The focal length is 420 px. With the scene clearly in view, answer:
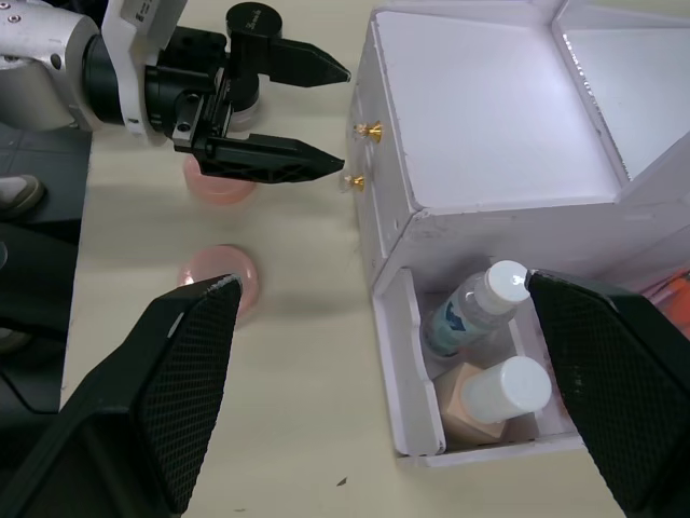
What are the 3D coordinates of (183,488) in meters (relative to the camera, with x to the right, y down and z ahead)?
(-0.026, 0.038, 0.068)

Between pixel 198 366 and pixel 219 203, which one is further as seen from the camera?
pixel 219 203

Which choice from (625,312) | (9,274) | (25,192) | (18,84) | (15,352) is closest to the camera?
(625,312)

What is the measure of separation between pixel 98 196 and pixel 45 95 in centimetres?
11.5

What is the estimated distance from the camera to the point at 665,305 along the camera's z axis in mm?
239

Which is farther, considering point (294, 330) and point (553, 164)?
point (294, 330)

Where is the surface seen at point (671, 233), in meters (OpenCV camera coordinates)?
(0.199, -0.013, 0.254)

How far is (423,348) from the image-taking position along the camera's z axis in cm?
28.1

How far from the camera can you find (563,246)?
0.859 feet

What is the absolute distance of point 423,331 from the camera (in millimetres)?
284

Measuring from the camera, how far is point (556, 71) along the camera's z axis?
0.275 m

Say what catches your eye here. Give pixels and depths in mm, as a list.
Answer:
- bluish label (454, 322): 239 mm

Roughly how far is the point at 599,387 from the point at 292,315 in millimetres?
241

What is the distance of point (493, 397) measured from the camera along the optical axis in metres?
0.189

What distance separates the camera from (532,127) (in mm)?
249

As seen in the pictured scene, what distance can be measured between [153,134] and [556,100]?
24.4cm

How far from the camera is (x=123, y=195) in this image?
0.318 meters

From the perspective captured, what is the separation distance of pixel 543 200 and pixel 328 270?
16.0cm
